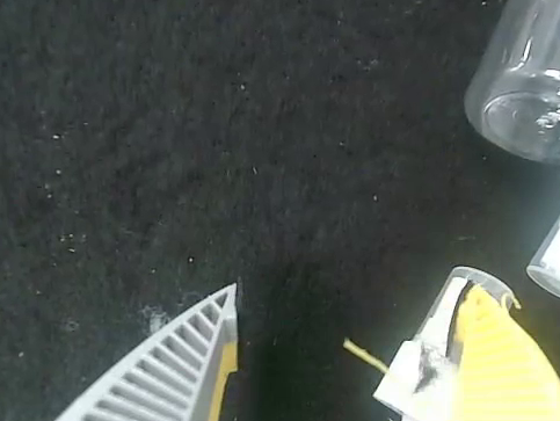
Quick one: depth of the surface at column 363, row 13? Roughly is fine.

about 6 inches

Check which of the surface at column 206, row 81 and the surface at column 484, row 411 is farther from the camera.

the surface at column 206, row 81

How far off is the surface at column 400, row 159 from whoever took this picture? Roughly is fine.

about 6 inches

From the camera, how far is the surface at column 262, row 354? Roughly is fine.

about 5 inches

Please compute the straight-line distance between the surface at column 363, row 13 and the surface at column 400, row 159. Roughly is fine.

about 2 inches

